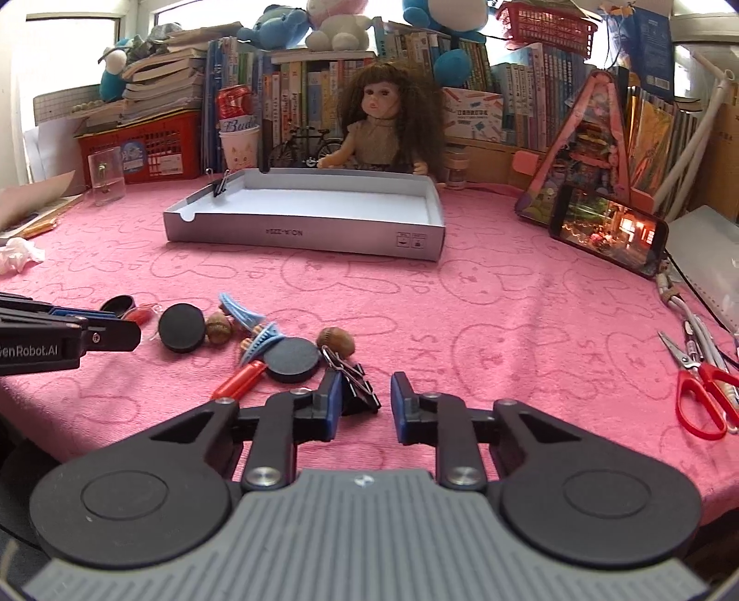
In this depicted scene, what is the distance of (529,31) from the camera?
48.1 centimetres

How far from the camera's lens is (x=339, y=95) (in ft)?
1.954

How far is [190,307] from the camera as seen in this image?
0.210 meters

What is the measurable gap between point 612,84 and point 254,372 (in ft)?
1.678

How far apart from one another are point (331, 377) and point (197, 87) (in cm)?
70.7

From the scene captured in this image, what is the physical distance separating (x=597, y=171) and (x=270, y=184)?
1.645 ft

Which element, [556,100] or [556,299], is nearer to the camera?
[556,299]

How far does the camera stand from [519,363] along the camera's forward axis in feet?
0.684

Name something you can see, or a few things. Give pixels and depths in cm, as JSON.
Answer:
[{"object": "lit phone", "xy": [608, 236], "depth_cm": 36.3}, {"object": "black binder clip", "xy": [358, 391], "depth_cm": 16.6}]

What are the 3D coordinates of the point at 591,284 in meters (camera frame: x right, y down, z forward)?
(0.240, -0.012, 0.310)

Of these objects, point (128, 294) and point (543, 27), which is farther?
point (543, 27)

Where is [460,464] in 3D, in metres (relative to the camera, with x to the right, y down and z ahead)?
(0.019, 0.034, 0.061)

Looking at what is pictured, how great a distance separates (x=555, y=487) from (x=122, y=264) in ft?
1.287

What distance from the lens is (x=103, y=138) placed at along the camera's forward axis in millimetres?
587

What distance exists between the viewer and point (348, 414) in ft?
0.565

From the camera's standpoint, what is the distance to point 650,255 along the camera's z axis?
32.6 cm

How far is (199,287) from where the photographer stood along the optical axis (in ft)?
0.879

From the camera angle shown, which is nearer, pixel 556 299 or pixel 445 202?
pixel 556 299
